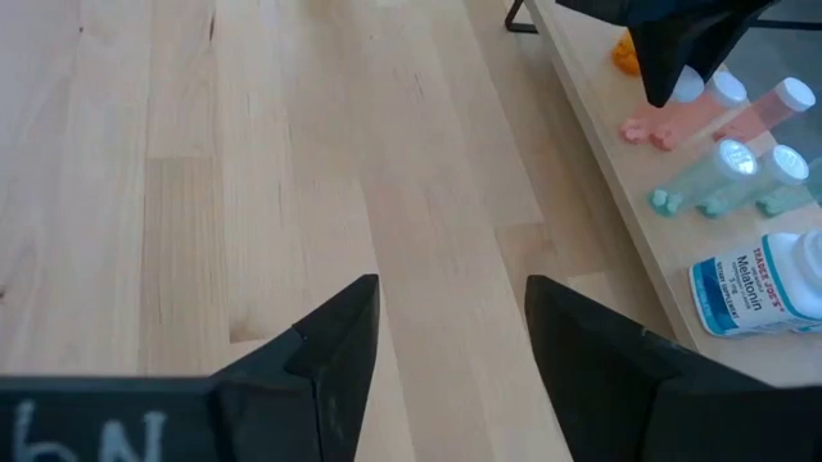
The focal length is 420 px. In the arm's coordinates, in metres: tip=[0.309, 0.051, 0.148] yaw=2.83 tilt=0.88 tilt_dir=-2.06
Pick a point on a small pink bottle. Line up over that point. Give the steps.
Small pink bottle: at (789, 100)
Spot straight below the gripper: (367, 390)
Offset right in the image ≈ 0.288 m
Offset up in the image ≈ 0.196 m
Image right, in the arm's axes = (cos(yaw), sin(yaw)) = (cos(2.83), sin(2.83)) = (-0.952, 0.307)
Image up, in the arm's axes = (-sin(yaw), cos(yaw)) = (-0.307, -0.952)
Move = offset right × image right + offset up × image up = 0.288 × (-0.952, 0.307) + 0.196 × (-0.307, -0.952) = (-0.334, -0.098) m
New position = tip + move = (0.309, 0.051) + (-0.334, -0.098) = (-0.025, -0.047) m
Distance to move = √((-0.334)² + (-0.098)²) = 0.348 m
Lined up before the move (within 0.02 m)? 0.348 ≥ 0.02, so no
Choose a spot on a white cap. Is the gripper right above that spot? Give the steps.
White cap: at (728, 91)
Spot straight below the gripper: (367, 390)
Offset right in the image ≈ 0.224 m
Offset up in the image ≈ 0.185 m
Image right, in the arm's axes = (cos(yaw), sin(yaw)) = (cos(2.83), sin(2.83)) = (-0.952, 0.307)
Image up, in the arm's axes = (-sin(yaw), cos(yaw)) = (-0.307, -0.952)
Move = offset right × image right + offset up × image up = 0.224 × (-0.952, 0.307) + 0.185 × (-0.307, -0.952) = (-0.270, -0.107) m
New position = tip + move = (0.309, 0.051) + (-0.270, -0.107) = (0.039, -0.056) m
Distance to move = √((-0.270)² + (-0.107)²) = 0.290 m
Lined up (within 0.02 m)? 0.290 ≥ 0.02, so no
